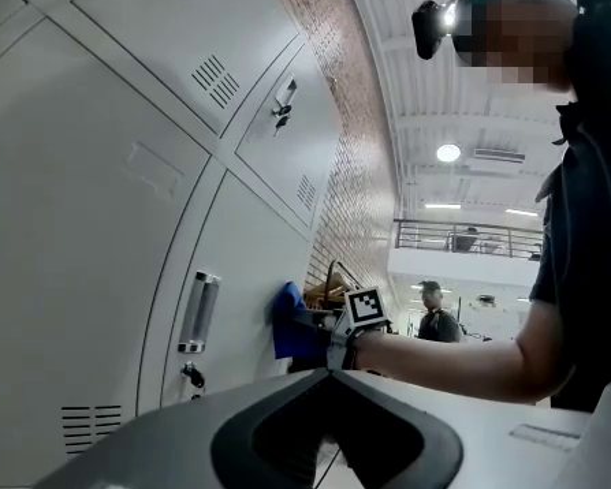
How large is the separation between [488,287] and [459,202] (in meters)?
2.39

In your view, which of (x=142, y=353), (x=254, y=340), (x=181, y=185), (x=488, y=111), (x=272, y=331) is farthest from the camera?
(x=488, y=111)

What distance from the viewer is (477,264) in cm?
405.4

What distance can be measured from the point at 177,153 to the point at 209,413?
26.1 cm

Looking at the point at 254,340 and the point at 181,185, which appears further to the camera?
the point at 254,340

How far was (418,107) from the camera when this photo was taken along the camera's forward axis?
349.6cm

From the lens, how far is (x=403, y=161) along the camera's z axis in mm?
4546

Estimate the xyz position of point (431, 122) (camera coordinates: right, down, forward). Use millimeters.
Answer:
(2546, -2671, 3629)

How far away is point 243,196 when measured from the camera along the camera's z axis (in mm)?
320

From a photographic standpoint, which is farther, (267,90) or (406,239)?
(406,239)

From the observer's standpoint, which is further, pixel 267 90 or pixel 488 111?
pixel 488 111

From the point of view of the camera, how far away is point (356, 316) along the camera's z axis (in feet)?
1.08

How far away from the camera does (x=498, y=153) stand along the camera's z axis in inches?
134.27

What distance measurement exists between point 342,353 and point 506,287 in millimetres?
5783

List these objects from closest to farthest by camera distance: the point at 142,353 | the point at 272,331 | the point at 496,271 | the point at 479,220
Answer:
the point at 142,353, the point at 272,331, the point at 496,271, the point at 479,220

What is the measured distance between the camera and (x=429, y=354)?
26.1cm

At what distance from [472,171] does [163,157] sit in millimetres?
5864

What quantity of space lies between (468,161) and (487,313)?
3.57m

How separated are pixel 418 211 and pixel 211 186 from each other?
20.037 feet

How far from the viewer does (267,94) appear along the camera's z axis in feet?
1.14

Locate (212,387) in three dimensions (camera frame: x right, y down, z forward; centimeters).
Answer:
(-14.3, 20.5, 25.2)

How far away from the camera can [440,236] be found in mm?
4749

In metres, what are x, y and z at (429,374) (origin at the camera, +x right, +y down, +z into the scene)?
(0.191, 0.200, 0.246)
